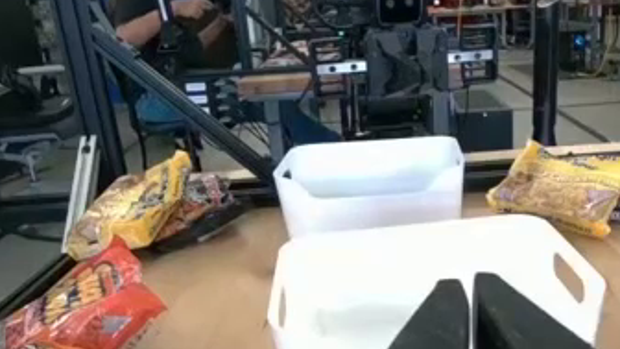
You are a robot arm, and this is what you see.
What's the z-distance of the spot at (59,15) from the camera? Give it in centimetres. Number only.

74.2

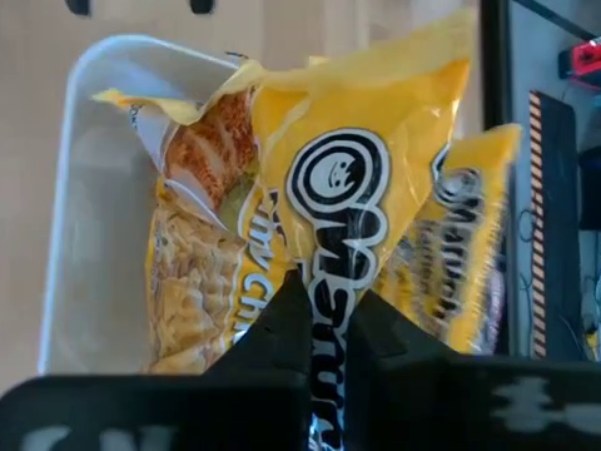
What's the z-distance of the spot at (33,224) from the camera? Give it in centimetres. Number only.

17.4

